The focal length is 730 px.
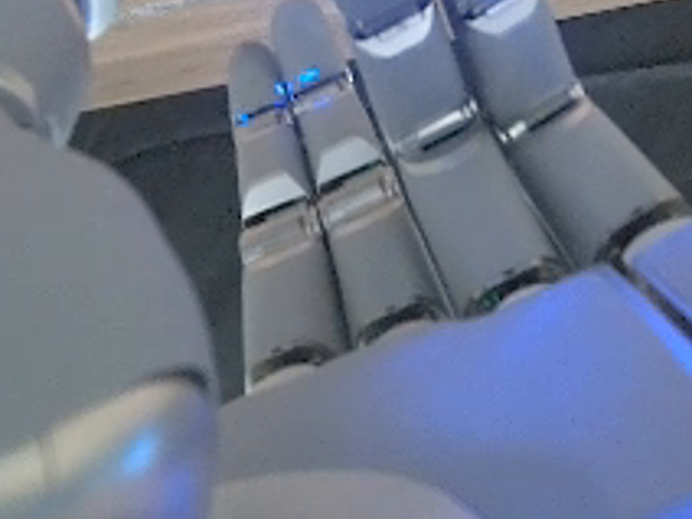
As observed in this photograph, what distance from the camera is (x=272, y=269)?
0.125 m

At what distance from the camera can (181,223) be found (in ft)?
2.702

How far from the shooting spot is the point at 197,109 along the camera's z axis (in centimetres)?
81.7

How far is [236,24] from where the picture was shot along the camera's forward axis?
574 millimetres

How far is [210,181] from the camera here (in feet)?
2.658

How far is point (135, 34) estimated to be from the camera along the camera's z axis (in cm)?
57.9

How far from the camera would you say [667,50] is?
612 millimetres
